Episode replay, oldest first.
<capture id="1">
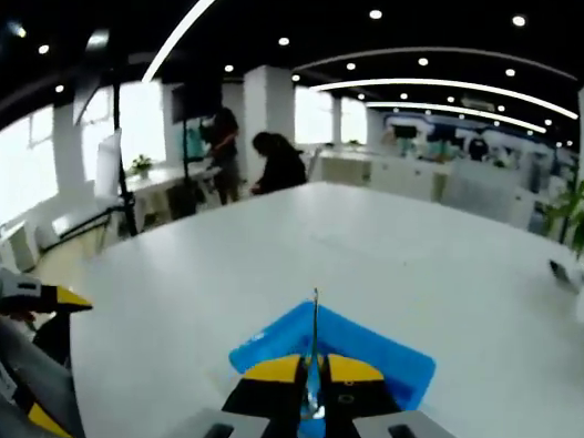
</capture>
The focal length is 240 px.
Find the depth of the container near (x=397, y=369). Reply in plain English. 19.0 centimeters, roughly.
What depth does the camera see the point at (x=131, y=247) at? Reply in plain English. 57.0 centimeters from the camera.
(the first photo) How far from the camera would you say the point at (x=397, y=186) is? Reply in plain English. Estimated at 242.8 centimeters.
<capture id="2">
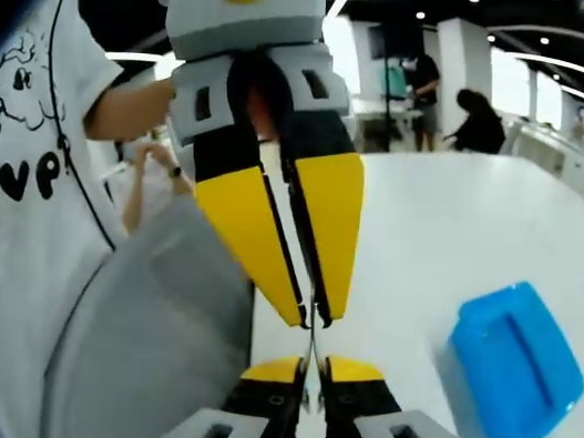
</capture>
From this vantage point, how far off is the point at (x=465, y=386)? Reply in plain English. Depth: 14.1 centimeters.
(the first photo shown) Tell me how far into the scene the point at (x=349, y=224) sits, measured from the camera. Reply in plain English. The depth is 64.6 centimeters.
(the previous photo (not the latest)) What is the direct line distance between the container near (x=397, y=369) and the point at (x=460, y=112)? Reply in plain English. I get 571.4 centimeters.
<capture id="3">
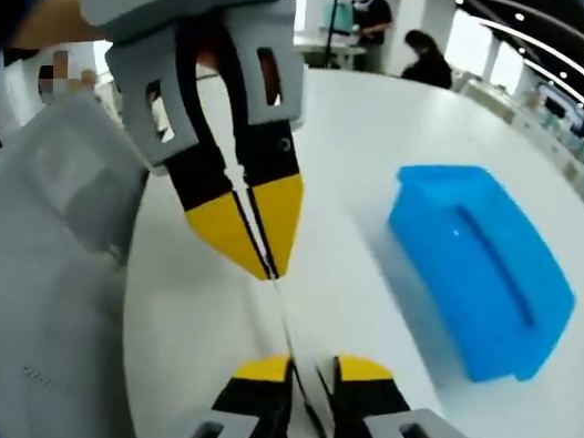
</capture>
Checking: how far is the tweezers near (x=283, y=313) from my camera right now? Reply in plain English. Maybe 14.0 centimeters.
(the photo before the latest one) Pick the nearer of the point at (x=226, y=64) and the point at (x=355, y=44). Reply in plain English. That's the point at (x=226, y=64).
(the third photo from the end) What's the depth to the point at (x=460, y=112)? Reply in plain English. Approximately 384.4 centimeters.
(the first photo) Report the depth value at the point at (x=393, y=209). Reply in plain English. The point at (x=393, y=209) sits about 76.5 centimeters away.
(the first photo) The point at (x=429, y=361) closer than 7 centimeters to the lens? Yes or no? no
